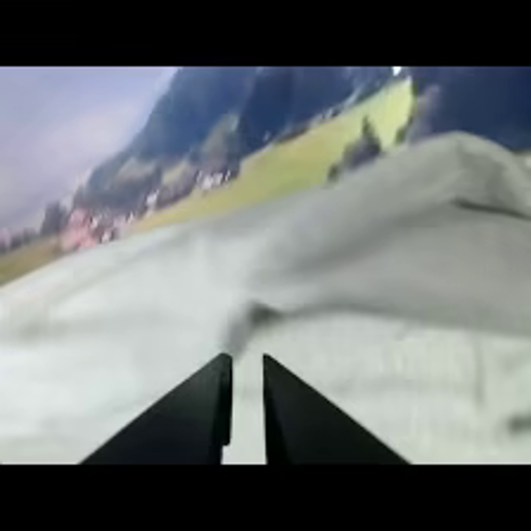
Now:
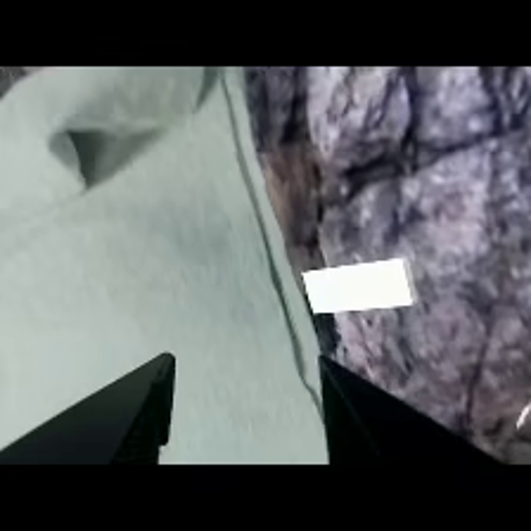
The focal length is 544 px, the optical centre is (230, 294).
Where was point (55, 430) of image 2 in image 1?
on the gripper
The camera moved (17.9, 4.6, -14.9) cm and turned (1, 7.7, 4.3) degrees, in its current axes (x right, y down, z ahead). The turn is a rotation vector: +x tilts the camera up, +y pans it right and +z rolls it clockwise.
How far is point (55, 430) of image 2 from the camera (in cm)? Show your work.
In image 1: it moves with the camera, so can't triangulate
Depth by eye ≈ 15.4 cm
